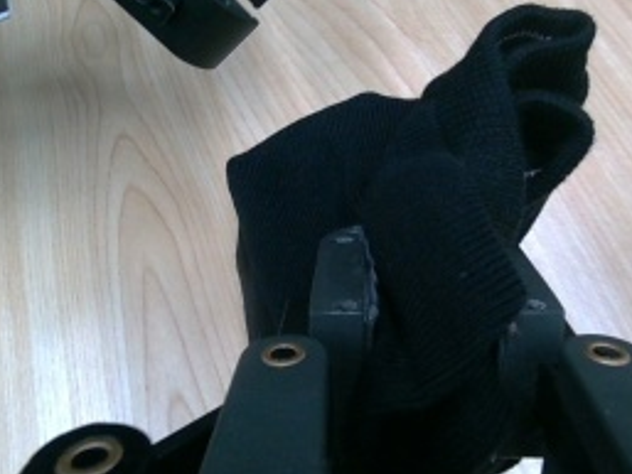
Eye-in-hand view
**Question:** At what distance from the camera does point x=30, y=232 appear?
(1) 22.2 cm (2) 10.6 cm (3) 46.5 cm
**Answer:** 1

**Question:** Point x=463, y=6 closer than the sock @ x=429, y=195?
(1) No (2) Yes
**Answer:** 1

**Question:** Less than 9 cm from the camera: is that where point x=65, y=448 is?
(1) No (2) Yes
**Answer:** 2

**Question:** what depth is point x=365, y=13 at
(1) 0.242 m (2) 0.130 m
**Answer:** 1

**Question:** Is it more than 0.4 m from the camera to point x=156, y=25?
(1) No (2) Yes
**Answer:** 1

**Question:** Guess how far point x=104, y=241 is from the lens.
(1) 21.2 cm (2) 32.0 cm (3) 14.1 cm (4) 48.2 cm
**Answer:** 1

